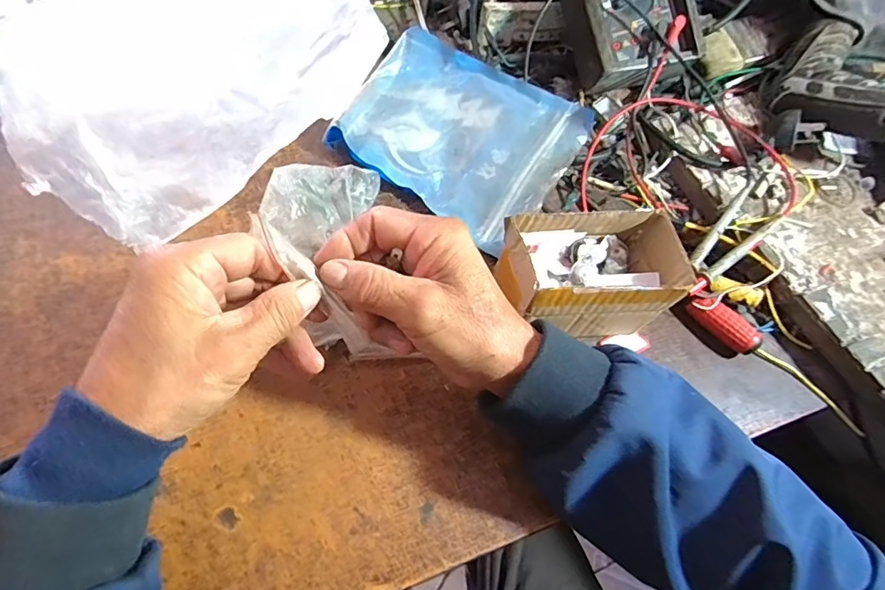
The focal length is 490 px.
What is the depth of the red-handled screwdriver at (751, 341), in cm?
38.6
